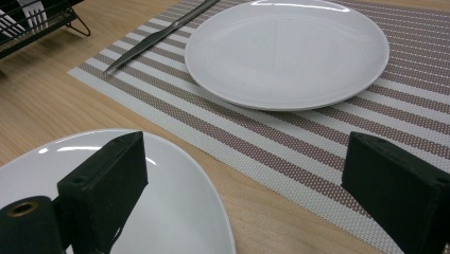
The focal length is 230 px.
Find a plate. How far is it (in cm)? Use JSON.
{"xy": [283, 55], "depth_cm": 24.6}
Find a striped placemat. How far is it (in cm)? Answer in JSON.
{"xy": [281, 146], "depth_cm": 18.0}
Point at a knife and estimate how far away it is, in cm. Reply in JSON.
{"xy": [156, 36], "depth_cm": 30.4}
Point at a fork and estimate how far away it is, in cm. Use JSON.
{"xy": [36, 18], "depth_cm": 29.8}
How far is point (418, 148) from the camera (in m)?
0.164
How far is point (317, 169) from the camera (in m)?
0.164
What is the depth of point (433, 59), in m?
0.220
